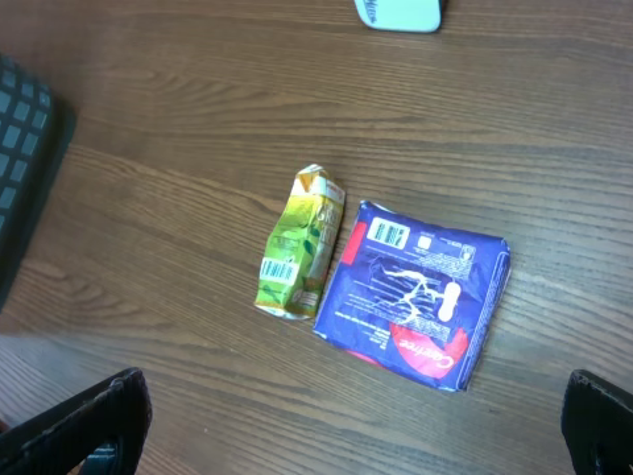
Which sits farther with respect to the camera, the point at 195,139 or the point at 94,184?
the point at 94,184

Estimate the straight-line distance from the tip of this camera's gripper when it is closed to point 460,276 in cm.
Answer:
24.1

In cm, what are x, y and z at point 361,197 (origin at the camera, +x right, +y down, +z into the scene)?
(4.6, -4.0, 42.4)

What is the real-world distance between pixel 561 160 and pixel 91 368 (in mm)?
549

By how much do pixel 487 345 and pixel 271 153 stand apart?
297 mm

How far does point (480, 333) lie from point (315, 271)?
15.3 cm

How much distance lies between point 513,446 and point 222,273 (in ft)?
1.057

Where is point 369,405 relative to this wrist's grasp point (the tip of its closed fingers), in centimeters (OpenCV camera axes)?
(4.0, 11.6, 28.5)

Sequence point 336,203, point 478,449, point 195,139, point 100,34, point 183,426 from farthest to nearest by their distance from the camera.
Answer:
point 100,34 → point 195,139 → point 183,426 → point 336,203 → point 478,449

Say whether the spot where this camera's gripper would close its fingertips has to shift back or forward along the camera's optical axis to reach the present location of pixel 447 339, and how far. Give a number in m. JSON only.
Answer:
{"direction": "forward", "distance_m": 0.213}

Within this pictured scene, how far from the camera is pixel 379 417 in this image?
1.227ft

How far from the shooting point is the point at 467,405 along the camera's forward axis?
1.134 feet

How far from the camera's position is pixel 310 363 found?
0.411 m

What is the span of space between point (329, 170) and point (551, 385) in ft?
0.927

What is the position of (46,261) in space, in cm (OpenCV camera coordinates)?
(-35.3, 3.2, 59.1)

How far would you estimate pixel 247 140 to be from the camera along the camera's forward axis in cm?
49.7

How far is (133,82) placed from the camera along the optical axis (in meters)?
0.598

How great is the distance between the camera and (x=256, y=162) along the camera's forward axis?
1.594 feet

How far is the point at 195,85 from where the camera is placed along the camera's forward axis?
1.803ft

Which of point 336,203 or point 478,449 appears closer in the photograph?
point 478,449

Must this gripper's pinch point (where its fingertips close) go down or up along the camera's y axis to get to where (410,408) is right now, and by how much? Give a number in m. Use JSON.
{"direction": "down", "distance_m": 0.113}

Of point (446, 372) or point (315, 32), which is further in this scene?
point (315, 32)

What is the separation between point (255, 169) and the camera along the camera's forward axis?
484 millimetres

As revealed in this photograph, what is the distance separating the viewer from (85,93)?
2.080ft

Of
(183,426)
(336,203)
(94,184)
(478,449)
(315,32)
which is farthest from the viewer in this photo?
(94,184)

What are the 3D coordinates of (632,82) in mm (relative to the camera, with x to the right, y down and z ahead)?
(271, -133, 341)

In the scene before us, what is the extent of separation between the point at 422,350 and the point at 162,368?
0.991 ft
